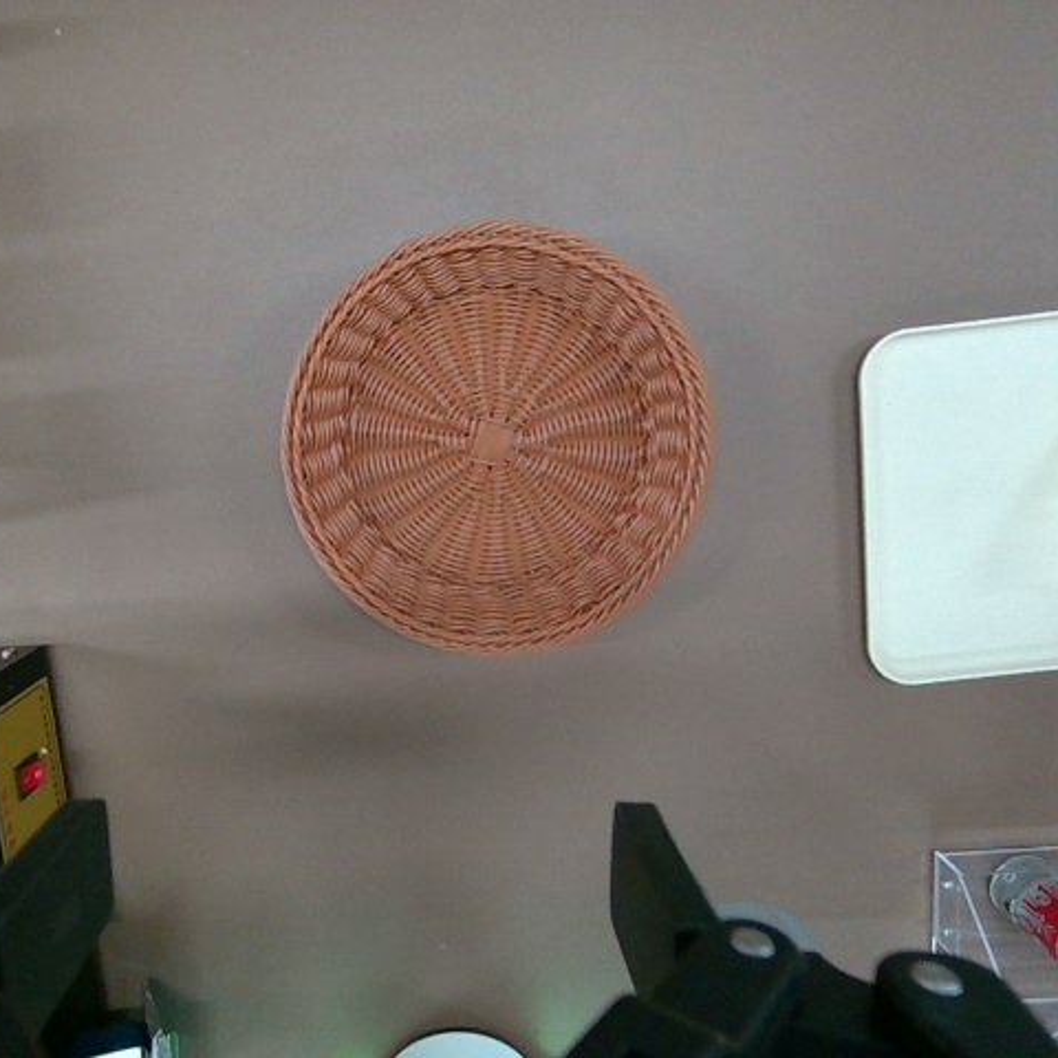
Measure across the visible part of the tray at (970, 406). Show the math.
Physical size ≈ 26.3 cm
Edges: (995, 320), (995, 673)
Size in the image = 673 − 320 = 353 px
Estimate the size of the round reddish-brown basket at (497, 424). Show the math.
Physical size ≈ 29.1 cm
Edges: (497, 223), (497, 651)
Size in the image = 651 − 223 = 428 px
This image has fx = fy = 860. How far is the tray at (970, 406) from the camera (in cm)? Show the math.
Distance = focal length × physical size ÷ size in the image = 860 × 26.3 ÷ 353 = 64.1 cm
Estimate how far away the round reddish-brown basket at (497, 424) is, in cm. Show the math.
Distance = focal length × physical size ÷ size in the image = 860 × 29.1 ÷ 428 = 58.5 cm
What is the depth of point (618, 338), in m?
0.596
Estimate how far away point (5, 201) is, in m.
0.623
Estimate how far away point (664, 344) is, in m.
0.566
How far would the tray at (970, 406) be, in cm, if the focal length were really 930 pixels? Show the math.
Distance = focal length × physical size ÷ size in the image = 930 × 26.3 ÷ 353 = 69.3 cm
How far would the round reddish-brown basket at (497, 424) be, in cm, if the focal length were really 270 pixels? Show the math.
Distance = focal length × physical size ÷ size in the image = 270 × 29.1 ÷ 428 = 18.4 cm
